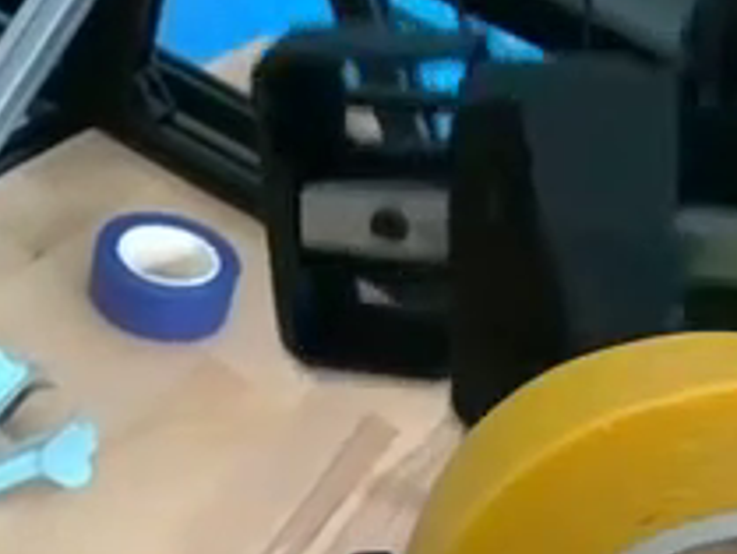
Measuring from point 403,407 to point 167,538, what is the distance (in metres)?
0.139

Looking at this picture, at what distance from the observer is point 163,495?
427 mm

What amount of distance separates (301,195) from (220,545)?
26.1cm

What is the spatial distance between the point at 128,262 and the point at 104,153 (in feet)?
0.389

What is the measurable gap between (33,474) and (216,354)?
115 mm

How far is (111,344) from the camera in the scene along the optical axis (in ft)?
1.592

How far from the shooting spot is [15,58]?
21.56 inches

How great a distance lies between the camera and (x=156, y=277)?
0.488 metres

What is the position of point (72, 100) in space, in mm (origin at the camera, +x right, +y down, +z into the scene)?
(-154, -91, 607)

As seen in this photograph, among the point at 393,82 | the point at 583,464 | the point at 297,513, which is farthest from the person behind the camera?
the point at 297,513

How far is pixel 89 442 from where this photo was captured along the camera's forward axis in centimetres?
41.8

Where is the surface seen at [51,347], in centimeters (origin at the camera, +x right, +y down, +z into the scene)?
(-13.2, 3.0, 47.3)

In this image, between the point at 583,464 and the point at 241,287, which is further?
the point at 241,287

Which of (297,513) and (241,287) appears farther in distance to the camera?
(241,287)

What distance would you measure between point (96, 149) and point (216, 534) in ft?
0.843

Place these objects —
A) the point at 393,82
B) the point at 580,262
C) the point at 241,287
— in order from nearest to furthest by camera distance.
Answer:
the point at 580,262, the point at 393,82, the point at 241,287

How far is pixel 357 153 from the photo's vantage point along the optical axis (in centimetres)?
18.4

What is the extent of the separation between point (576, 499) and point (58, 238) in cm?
47.6

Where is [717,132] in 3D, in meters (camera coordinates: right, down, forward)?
(0.050, -0.020, 0.165)

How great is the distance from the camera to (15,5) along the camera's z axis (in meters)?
0.667

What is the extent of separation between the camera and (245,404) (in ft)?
1.577

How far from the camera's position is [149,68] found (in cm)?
60.9

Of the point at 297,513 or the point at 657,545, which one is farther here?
the point at 297,513
